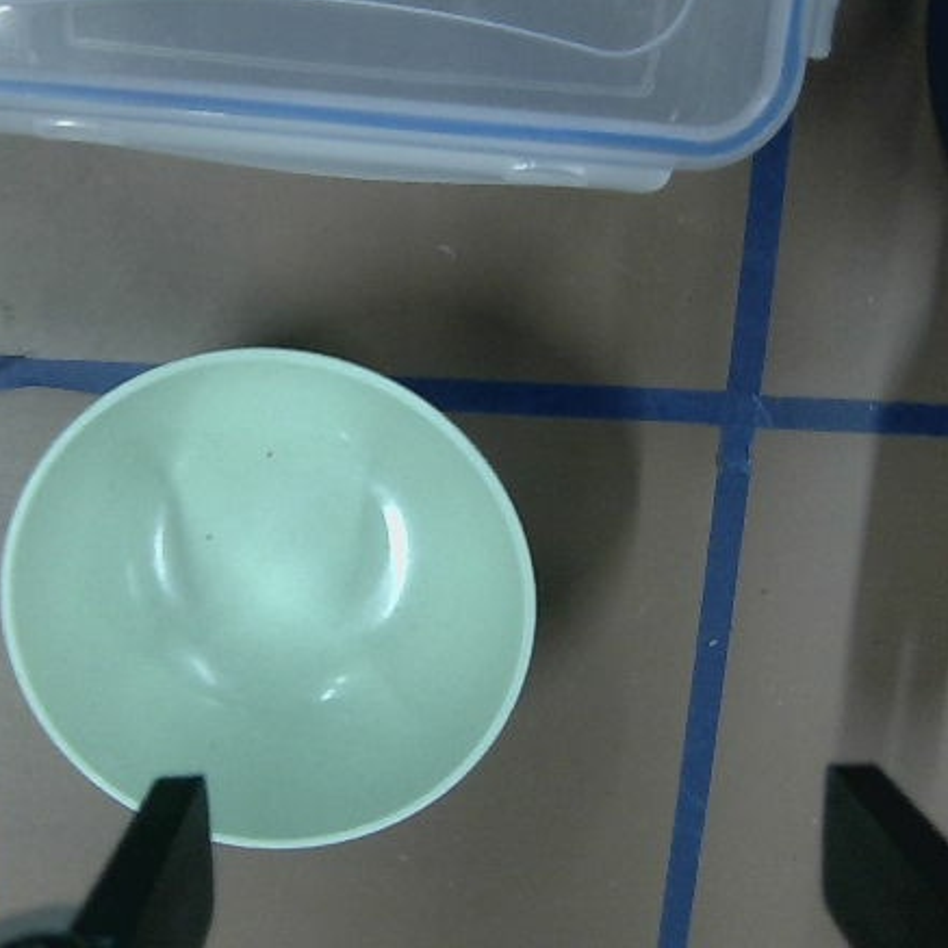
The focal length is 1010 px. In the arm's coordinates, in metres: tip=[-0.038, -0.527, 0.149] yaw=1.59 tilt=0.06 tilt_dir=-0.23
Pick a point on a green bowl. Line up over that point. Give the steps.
Green bowl: at (270, 569)
Where the gripper would land: (487, 580)
Error right in the image ~ -0.065 m
Error up in the image ~ -0.008 m
Image right, in the arm's axes = (cos(yaw), sin(yaw)) = (cos(1.59), sin(1.59)) = (-0.019, 1.000)
Image up, in the arm's axes = (-sin(yaw), cos(yaw)) = (-1.000, -0.019)
Move = error right * image right + error up * image up = -0.065 * (-0.019, 1.000) + (-0.008) * (-1.000, -0.019) = (0.009, -0.065) m
New position = tip + move = (-0.038, -0.527) + (0.009, -0.065) = (-0.029, -0.592) m
Distance to move = sqrt(0.009**2 + (-0.065)**2) = 0.066 m
Lined up to begin with (within 0.02 m)? 0.066 >= 0.02, so no
